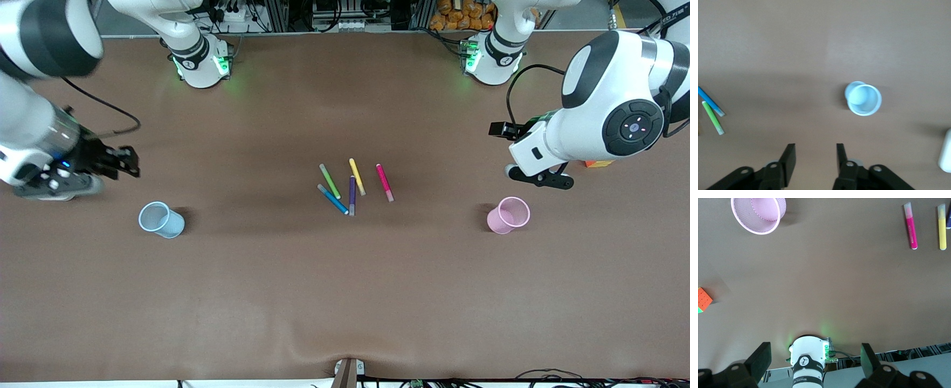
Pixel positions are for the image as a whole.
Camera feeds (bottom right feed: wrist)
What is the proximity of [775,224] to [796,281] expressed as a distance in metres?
0.217

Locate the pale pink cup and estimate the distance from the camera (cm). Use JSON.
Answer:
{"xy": [759, 216], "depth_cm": 37.4}

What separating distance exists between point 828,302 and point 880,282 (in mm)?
195

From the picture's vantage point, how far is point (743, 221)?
0.311 metres

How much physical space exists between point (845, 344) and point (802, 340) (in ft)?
0.684

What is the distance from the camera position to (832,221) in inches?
15.58

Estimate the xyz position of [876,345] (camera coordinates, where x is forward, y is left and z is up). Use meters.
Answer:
(0.743, -0.248, -0.247)

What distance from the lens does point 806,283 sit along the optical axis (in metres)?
0.508

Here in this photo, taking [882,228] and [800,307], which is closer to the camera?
[882,228]

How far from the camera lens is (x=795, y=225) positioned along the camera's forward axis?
39.7cm

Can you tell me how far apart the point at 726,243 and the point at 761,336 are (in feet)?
1.311

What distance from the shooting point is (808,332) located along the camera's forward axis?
662mm

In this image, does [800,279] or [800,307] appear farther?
[800,307]

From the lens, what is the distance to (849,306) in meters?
0.581

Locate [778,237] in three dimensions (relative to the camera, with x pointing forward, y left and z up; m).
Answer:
(0.414, 0.128, 0.153)

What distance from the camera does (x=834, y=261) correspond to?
464 mm

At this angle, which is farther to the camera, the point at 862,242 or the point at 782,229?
the point at 862,242

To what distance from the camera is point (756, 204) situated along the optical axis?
1.177 ft

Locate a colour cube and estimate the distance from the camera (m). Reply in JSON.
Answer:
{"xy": [704, 300], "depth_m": 0.499}
